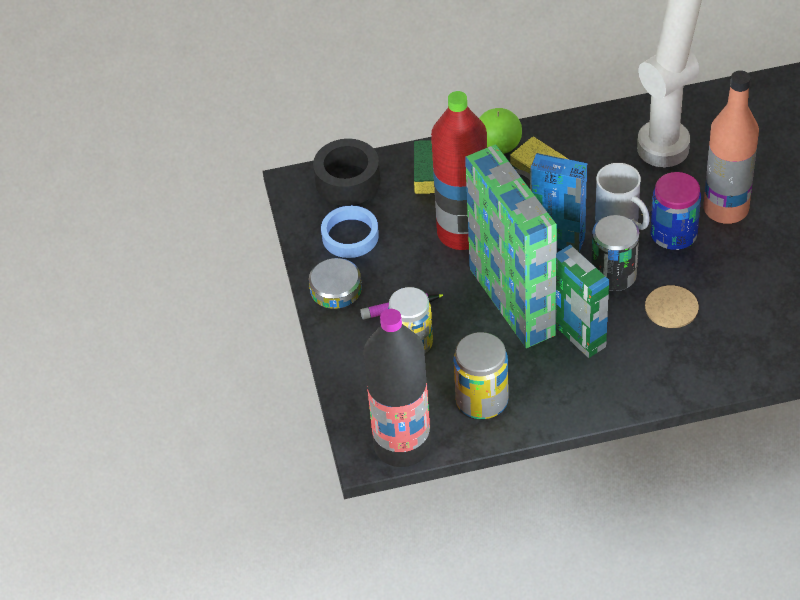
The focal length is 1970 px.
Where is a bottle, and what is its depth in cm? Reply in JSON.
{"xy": [397, 392], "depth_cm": 285.4}
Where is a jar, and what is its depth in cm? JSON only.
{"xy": [481, 375], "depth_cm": 296.2}
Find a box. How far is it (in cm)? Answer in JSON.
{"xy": [581, 301], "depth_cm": 302.9}
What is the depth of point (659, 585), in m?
3.590
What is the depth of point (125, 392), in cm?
393.4
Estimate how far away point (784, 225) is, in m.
3.266
